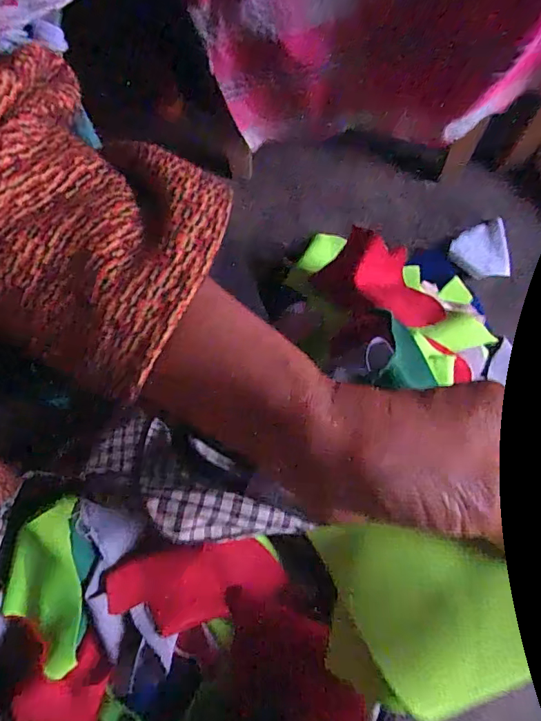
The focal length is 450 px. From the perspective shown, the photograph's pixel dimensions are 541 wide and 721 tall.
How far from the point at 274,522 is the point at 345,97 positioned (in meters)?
0.510

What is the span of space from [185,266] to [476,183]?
71.7 cm

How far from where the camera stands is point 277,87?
571 mm

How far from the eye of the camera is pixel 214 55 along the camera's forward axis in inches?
21.62

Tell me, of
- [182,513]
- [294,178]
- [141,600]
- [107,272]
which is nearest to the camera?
[107,272]

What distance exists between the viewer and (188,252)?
0.580ft

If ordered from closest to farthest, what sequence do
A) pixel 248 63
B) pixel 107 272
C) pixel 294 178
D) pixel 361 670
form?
pixel 107 272
pixel 361 670
pixel 248 63
pixel 294 178

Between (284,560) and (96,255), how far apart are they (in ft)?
1.363

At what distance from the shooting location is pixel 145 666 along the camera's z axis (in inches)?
18.28

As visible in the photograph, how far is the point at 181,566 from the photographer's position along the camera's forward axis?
1.612 feet

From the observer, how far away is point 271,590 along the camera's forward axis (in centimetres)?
48.4

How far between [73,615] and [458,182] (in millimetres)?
804

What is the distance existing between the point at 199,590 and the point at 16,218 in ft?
1.417

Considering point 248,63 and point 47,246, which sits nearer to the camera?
point 47,246

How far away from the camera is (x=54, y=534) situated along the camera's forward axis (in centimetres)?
48.7

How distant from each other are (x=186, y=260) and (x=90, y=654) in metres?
0.479

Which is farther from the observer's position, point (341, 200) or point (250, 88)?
point (341, 200)

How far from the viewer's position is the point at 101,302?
0.170 meters

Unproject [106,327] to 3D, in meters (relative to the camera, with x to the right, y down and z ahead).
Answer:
(-0.063, -0.013, 0.173)

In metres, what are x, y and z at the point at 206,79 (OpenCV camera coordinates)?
(-0.082, -0.360, 0.578)

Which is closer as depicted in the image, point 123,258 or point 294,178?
point 123,258

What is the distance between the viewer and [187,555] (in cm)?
49.5

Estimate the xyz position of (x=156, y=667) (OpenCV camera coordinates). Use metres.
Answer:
(-0.118, 0.317, 0.466)
